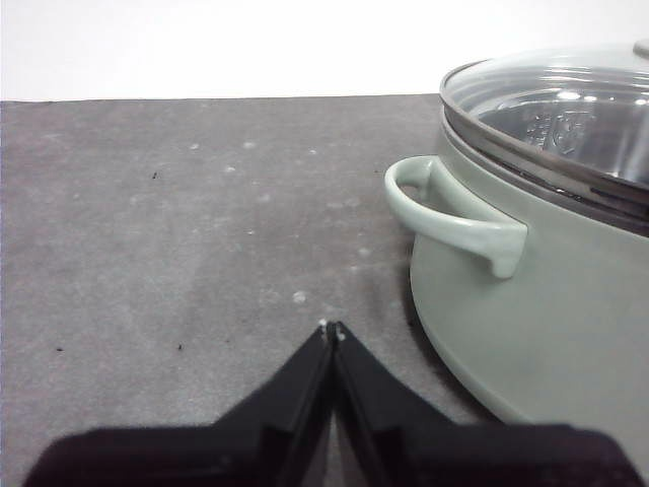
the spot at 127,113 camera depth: 0.65 m
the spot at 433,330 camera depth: 0.25 m
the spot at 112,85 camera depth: 0.69 m
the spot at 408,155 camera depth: 0.53 m
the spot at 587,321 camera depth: 0.17 m
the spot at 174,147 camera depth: 0.55 m
